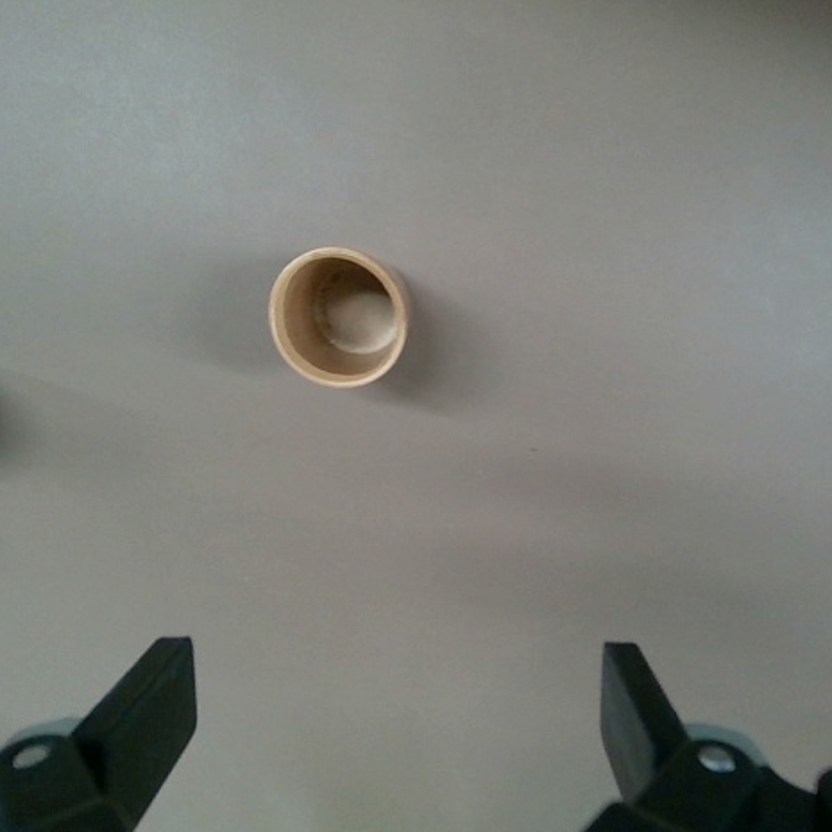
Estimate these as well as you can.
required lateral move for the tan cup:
left
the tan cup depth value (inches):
20.3
